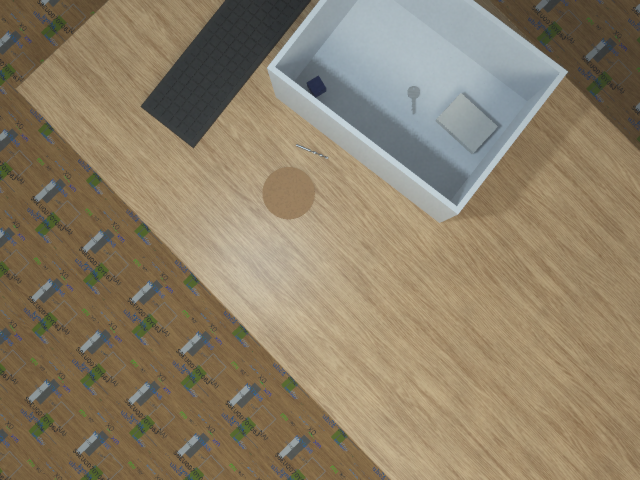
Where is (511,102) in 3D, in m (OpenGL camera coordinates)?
(0.370, 0.266, -1.527)

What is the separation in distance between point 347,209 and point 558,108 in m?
0.45

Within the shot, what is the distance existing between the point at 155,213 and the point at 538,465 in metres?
0.88

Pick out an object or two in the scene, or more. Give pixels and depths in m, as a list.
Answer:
- box (466,123): 1.504 m
- block (316,86): 1.503 m

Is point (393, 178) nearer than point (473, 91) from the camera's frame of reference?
Yes

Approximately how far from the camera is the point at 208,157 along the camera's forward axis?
5.028ft

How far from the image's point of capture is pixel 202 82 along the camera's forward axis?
152.2 centimetres

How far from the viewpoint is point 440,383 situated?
1.51m

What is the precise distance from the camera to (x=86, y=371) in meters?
2.44

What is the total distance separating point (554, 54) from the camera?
2.47 metres

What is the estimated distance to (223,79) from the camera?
1.52m

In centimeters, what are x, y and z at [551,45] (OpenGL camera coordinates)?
(72.4, 60.8, -246.9)

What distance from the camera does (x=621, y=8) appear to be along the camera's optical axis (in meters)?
2.47

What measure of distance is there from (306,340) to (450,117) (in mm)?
507

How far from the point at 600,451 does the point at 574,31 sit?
4.781ft

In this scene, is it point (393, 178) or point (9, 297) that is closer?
point (393, 178)

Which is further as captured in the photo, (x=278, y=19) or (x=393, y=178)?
(x=278, y=19)

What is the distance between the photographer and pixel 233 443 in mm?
2429
